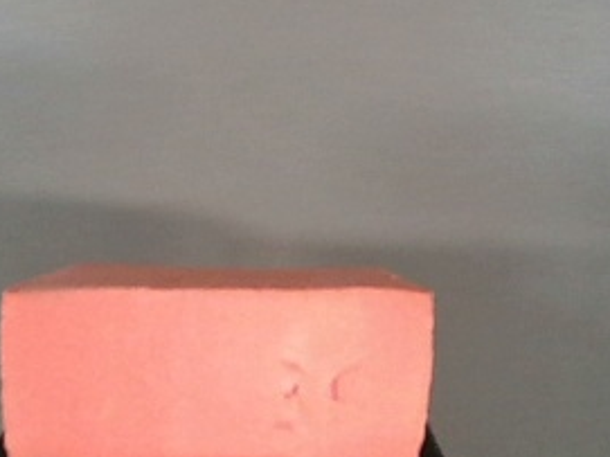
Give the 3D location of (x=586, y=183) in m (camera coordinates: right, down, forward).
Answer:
(0.080, -0.013, 0.250)

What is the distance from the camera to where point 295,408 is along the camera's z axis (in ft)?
0.432

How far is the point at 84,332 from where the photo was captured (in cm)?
12.8

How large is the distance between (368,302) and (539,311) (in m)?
0.141

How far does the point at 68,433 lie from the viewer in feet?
0.432

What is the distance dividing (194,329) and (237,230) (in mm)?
125

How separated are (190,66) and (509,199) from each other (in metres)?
0.099

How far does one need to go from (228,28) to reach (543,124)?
9.3 centimetres

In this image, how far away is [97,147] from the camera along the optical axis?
249mm

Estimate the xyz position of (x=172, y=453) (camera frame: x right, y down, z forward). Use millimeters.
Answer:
(-20, 33, 133)

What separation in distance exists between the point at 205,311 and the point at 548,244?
0.496 ft

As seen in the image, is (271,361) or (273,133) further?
(273,133)

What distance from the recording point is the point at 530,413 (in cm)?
26.2

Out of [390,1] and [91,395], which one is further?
[390,1]

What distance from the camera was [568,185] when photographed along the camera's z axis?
0.250m

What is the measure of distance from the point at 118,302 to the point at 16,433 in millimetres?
26

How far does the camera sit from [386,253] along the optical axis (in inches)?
10.00

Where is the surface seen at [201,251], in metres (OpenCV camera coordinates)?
(-0.030, 0.006, 0.254)

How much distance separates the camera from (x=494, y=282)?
25.5cm

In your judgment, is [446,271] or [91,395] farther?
[446,271]

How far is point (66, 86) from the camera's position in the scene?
24.6 cm
